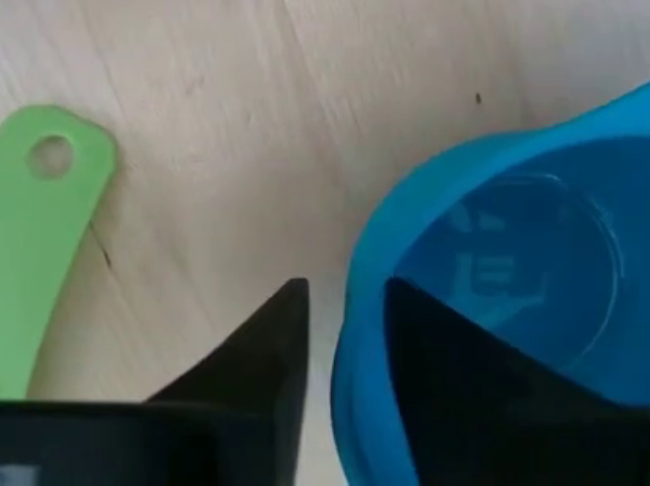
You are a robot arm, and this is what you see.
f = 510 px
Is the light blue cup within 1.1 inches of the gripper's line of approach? no
